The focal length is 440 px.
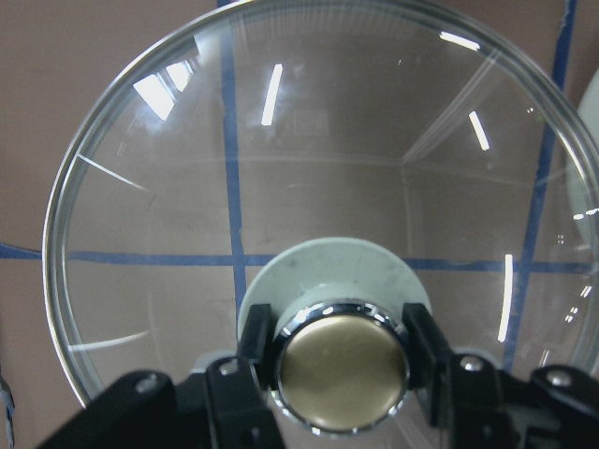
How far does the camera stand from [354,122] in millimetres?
331

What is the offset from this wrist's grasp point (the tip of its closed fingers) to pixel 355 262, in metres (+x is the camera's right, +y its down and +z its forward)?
(0.005, -0.025, -0.010)

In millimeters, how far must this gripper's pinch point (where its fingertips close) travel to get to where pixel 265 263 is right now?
216

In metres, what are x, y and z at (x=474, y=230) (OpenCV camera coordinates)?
(0.137, 0.006, 0.357)

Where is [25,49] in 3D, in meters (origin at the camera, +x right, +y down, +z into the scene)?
(-0.210, -0.130, 0.326)

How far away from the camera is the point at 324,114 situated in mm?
328

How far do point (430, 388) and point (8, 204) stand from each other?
0.38m

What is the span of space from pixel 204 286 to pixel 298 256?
24.6 centimetres

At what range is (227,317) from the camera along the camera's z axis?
388mm

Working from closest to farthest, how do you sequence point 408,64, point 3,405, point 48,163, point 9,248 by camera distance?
point 408,64, point 48,163, point 9,248, point 3,405

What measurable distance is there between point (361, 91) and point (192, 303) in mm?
226

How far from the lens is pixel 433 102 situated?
0.31 meters

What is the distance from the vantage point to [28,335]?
40.4 cm

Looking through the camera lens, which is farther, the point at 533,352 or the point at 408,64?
the point at 533,352

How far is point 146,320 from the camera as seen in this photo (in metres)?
0.37

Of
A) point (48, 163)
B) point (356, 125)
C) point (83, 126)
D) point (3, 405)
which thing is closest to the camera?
point (83, 126)

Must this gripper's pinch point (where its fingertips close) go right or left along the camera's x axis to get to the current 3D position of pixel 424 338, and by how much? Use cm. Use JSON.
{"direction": "right", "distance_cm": 2.3}

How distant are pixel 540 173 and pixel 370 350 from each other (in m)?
0.28

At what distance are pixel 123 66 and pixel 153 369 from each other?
10.11 inches

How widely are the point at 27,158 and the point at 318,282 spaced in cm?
31.5

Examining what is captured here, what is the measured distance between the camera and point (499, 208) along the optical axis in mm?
351

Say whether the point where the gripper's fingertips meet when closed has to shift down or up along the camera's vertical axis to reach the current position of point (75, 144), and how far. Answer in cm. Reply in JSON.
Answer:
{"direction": "up", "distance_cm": 7.2}

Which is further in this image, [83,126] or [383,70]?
[383,70]

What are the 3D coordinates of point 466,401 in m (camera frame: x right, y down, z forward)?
(0.033, 0.037, 0.092)

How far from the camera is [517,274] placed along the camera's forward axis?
0.37m

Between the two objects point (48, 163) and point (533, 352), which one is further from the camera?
point (533, 352)

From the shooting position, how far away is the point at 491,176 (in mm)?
339
